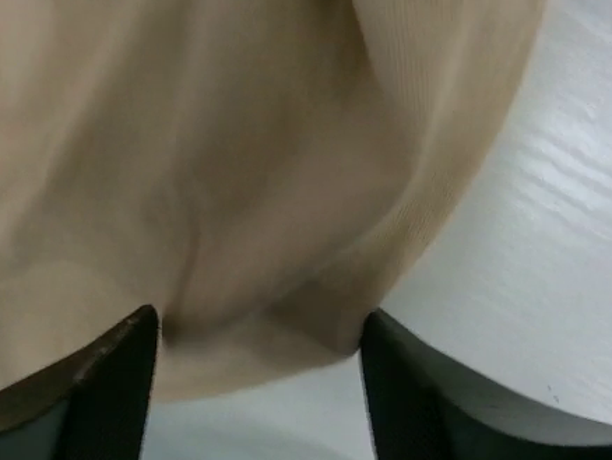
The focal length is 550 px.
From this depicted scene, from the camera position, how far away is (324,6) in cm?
11.4

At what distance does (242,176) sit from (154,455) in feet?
0.44

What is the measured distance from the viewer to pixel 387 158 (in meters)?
0.12

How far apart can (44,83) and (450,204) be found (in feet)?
0.34

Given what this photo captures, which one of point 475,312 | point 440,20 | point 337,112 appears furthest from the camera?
point 475,312

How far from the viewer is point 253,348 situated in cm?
15.4

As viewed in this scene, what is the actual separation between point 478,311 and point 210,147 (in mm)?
81

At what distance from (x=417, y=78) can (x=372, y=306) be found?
6.0 centimetres

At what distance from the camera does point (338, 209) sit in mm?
129

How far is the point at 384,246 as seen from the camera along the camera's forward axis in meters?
0.13

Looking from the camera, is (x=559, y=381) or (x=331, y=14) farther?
(x=559, y=381)

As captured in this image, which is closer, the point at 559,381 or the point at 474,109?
the point at 474,109

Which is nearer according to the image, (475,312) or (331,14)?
(331,14)

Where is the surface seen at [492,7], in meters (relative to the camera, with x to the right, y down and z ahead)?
(0.034, -0.041, 0.105)

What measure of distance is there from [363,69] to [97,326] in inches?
4.72

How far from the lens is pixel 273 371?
6.29 inches

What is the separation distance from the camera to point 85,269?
0.17 meters

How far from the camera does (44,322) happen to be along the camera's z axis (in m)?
0.18

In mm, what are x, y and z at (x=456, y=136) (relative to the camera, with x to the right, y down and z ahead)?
(31, -20, 118)

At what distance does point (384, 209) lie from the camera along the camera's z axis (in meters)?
0.12

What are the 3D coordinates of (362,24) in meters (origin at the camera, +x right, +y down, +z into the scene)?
(0.011, -0.040, 0.109)

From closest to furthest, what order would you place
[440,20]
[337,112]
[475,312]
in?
[440,20]
[337,112]
[475,312]
